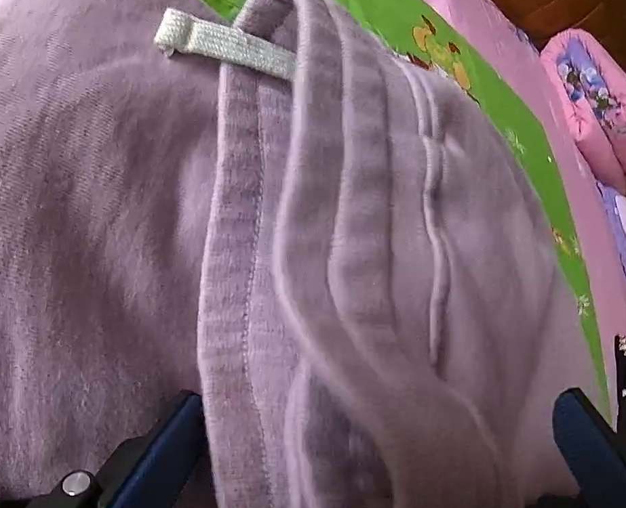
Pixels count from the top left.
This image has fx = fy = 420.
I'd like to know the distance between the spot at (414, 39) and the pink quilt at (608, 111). A string stretched from the spot at (414, 39) to the pink quilt at (608, 111) would measure 123.3 centimeters.
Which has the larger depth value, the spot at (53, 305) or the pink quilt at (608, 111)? Looking at the spot at (53, 305) and the pink quilt at (608, 111), the one further back is the pink quilt at (608, 111).
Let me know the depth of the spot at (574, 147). The spot at (574, 147) sits 118.4 centimeters from the camera.
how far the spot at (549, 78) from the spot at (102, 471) The spot at (102, 471) lies at a distance from the spot at (549, 78) of about 171.4 centimeters.
